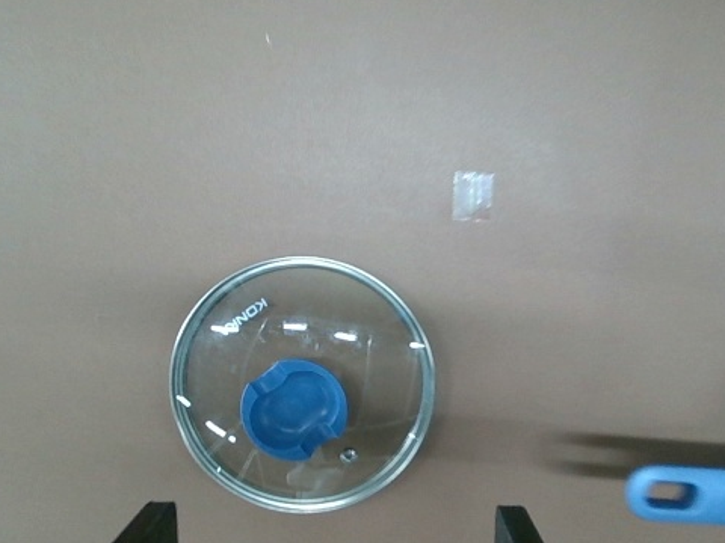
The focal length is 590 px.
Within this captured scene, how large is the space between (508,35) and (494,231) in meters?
0.120

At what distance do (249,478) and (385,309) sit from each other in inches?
5.76

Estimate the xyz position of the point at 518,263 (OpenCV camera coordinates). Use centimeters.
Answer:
(10.0, -0.5, 37.3)

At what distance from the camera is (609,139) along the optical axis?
0.366 metres

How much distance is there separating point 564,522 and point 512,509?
0.288 meters

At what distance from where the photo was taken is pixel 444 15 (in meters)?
0.362

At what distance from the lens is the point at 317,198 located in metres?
0.373

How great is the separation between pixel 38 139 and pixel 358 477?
29.8 cm

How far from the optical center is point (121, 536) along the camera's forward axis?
13.0 centimetres

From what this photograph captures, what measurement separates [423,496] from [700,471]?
0.567 ft

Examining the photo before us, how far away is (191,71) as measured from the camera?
0.368 metres

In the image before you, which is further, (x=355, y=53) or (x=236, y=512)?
(x=236, y=512)

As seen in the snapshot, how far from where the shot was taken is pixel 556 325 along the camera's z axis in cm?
37.6

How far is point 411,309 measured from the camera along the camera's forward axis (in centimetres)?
37.7

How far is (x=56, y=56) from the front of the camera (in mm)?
369

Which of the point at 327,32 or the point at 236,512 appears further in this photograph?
the point at 236,512

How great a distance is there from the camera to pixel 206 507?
15.40 inches

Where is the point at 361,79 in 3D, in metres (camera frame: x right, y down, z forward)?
(0.000, -0.118, 0.366)

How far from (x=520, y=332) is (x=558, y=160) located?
112mm

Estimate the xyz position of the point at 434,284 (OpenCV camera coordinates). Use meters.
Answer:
(0.046, 0.009, 0.376)
